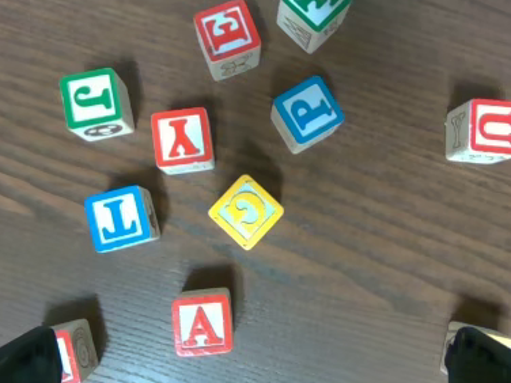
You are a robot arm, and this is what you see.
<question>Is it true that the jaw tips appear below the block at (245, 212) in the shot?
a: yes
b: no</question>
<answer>a</answer>
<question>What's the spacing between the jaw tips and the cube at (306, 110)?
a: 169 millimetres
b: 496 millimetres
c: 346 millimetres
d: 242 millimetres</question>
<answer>a</answer>
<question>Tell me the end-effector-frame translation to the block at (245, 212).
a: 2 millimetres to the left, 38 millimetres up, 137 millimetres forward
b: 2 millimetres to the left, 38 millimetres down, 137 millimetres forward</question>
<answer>b</answer>
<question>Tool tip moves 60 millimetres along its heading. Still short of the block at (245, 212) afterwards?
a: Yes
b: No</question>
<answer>a</answer>
